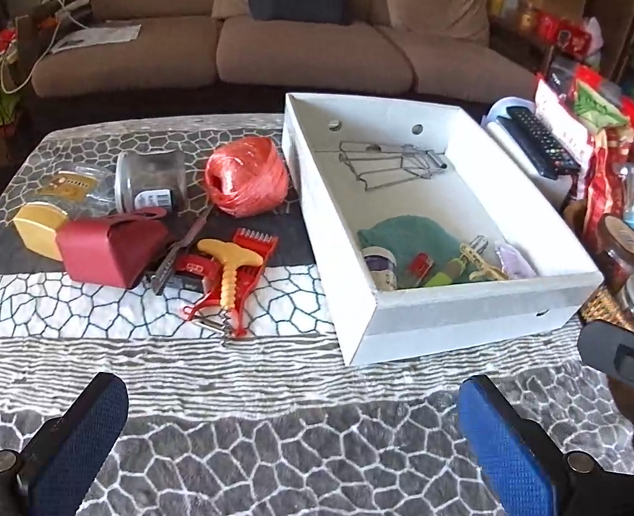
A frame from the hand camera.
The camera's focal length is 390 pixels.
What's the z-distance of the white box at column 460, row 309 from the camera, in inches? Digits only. 13.1
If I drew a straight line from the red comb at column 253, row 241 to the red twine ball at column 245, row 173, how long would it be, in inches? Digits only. 3.2
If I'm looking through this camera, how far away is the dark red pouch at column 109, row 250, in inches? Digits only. 12.9
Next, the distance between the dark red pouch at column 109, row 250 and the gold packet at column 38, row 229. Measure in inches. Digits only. 5.6
